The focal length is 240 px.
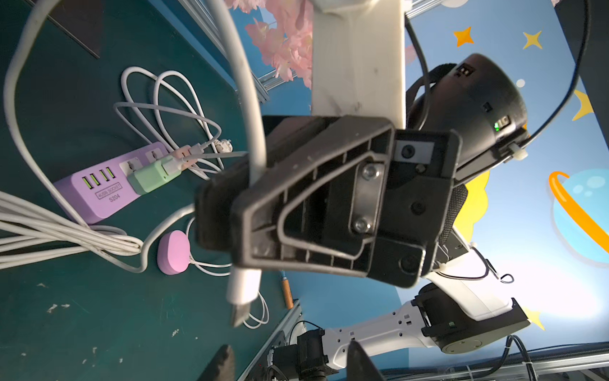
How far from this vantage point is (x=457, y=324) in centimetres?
36.4

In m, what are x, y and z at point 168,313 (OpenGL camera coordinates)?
(-0.183, -0.154, -0.303)

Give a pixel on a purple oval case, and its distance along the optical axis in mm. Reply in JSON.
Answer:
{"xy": [173, 252], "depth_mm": 316}

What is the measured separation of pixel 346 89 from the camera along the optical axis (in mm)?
119

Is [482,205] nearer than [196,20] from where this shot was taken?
No

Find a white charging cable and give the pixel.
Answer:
(249, 98)

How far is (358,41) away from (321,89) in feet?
0.082

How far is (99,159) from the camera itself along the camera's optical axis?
27.8 centimetres

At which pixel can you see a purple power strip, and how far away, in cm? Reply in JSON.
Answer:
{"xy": [106, 194], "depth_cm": 24.3}

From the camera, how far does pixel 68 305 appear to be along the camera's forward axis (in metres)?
0.203

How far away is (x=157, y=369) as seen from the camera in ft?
0.863

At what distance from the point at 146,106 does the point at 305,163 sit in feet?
1.300

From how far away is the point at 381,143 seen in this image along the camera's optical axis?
107 millimetres

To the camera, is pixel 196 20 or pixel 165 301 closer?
pixel 165 301

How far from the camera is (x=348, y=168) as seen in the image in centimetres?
10.2

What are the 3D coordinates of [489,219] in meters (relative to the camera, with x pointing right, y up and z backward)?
(0.526, -0.079, -0.718)

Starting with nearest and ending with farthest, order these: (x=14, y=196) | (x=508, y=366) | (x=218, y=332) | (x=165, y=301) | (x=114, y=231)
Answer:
(x=14, y=196)
(x=114, y=231)
(x=165, y=301)
(x=218, y=332)
(x=508, y=366)

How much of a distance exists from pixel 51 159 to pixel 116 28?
0.251 m

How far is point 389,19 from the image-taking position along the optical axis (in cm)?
10.0

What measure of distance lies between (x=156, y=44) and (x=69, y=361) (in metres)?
0.487
